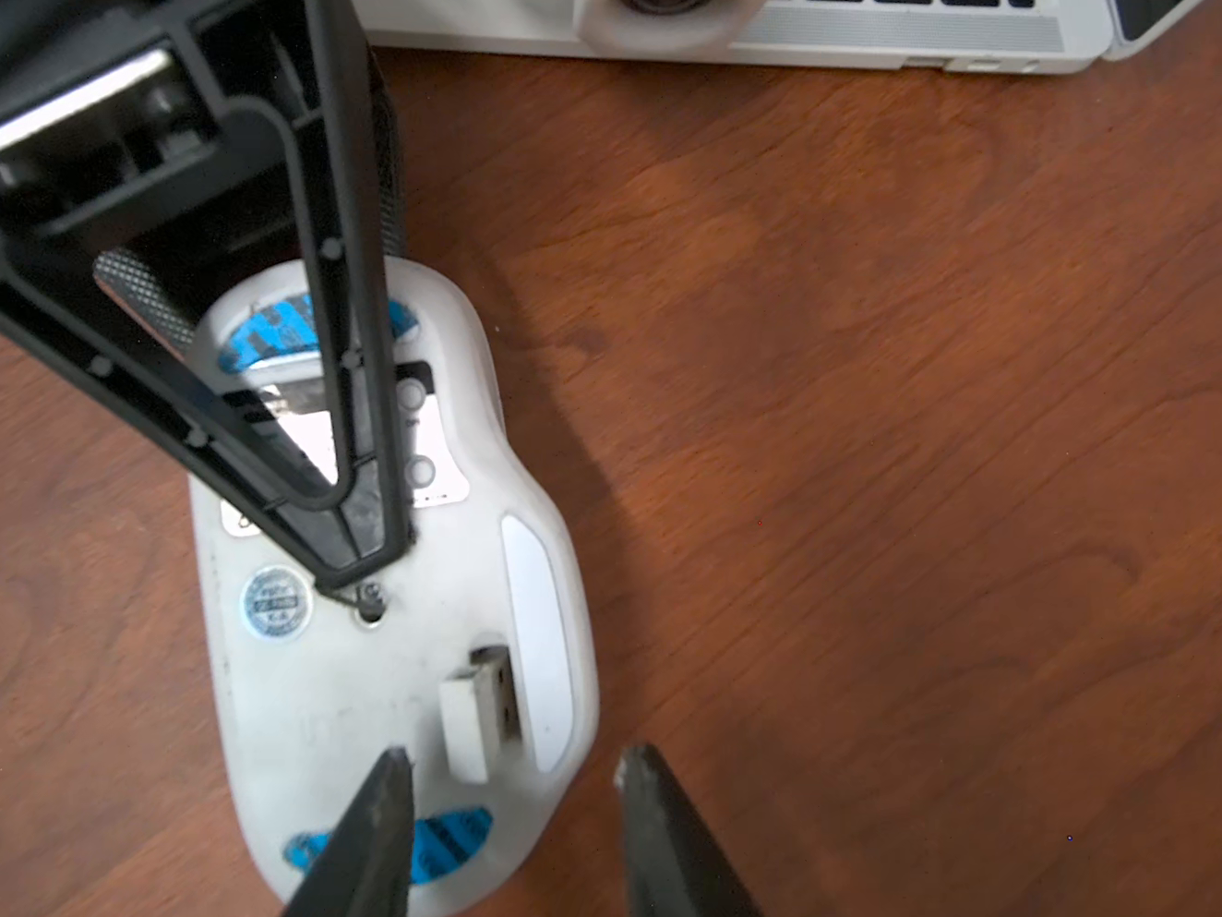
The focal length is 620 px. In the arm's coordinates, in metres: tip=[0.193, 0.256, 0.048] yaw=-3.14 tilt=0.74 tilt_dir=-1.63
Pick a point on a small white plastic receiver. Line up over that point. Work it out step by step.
Small white plastic receiver: at (466, 679)
Where the gripper would land: (531, 779)
Error right in the image ≈ -0.010 m
Error up in the image ≈ 0.015 m
Image right, in the arm's axes = (cos(yaw), sin(yaw)) = (cos(-3.14), sin(-3.14)) = (-1.000, -0.002)
Image up, in the arm's axes = (-sin(yaw), cos(yaw)) = (0.002, -1.000)
Move = error right × image right + error up × image up = -0.010 × (-1.000, -0.002) + 0.015 × (0.002, -1.000) = (0.010, -0.015) m
Goal = tip + move = (0.193, 0.256) + (0.010, -0.015) = (0.203, 0.241) m
Distance to move = √(0.010² + (-0.015)²) = 0.018 m
Lined up before moving (within 0.02 m)? 0.018 < 0.02, so yes
